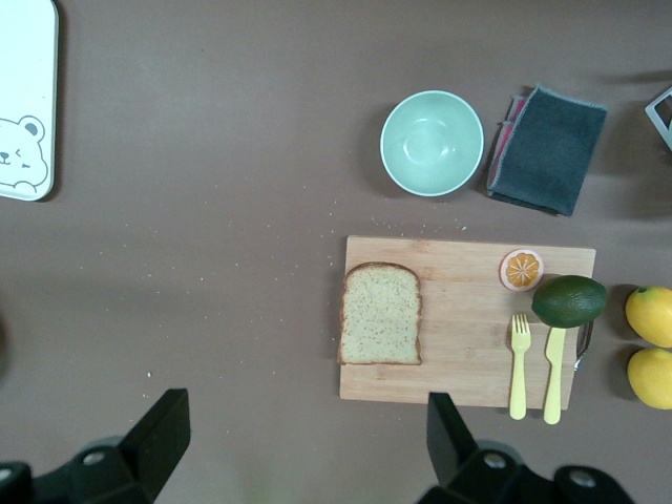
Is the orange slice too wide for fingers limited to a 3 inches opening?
no
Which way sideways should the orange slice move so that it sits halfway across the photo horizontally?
left
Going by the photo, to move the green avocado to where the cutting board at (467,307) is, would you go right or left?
left
